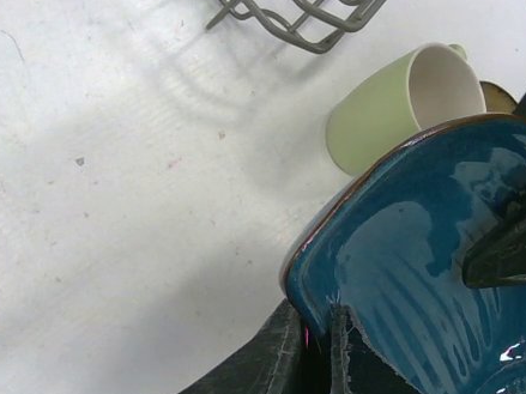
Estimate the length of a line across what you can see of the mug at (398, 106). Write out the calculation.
True size: about 11.7 cm
Edge pixels: (327, 142), (471, 70)
Apparent size = sqrt((471 - 327)^2 + (142 - 70)^2) = 161 px
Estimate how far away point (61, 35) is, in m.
0.298
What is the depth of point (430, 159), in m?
0.141
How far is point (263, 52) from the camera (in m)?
0.382
